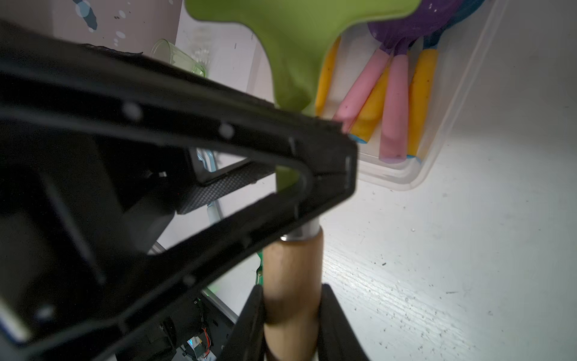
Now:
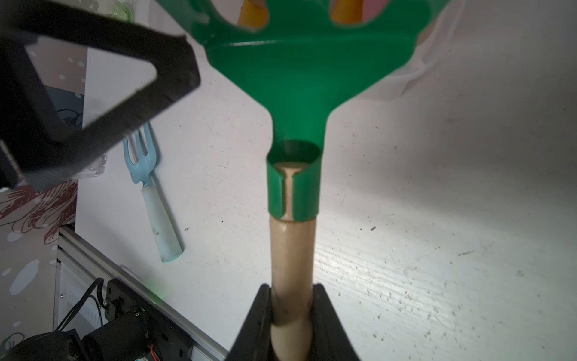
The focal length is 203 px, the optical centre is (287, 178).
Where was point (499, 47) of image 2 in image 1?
[484, 150]
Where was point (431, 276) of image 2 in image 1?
[425, 305]
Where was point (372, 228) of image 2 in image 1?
[383, 264]
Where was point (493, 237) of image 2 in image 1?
[472, 284]
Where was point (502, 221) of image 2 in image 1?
[479, 273]
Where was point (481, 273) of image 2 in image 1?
[462, 308]
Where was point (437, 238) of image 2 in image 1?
[431, 278]
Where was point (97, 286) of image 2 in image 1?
hidden
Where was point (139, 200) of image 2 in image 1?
[201, 214]
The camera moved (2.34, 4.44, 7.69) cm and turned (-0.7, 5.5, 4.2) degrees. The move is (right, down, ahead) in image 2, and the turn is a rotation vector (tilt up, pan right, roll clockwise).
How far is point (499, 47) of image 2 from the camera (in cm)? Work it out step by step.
Same point in image 1: (484, 150)
Lens distortion: small, but non-square pixels can throw off triangulation
Estimated depth ~ 14.4 cm
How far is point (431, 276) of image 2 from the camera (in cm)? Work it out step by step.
Same point in image 1: (425, 305)
Lens distortion: small, but non-square pixels can throw off triangulation
Estimated depth ~ 16.6 cm
